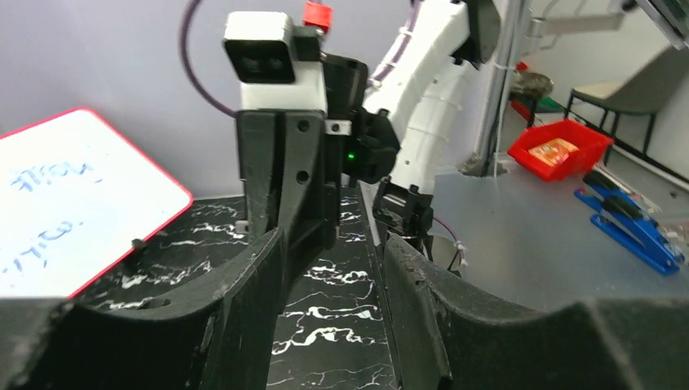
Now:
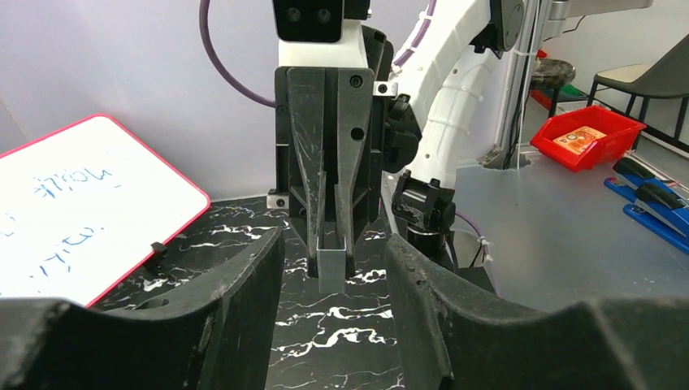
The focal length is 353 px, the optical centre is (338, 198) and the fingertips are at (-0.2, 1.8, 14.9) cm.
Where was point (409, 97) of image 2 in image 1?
[388, 111]
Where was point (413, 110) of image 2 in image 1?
[392, 124]
